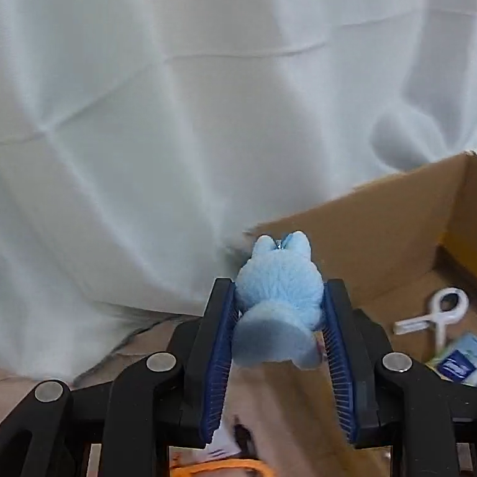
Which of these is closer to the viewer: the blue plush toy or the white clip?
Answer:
the blue plush toy
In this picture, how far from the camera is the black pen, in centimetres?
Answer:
about 30.4 cm
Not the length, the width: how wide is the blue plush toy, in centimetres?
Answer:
about 2.6 cm
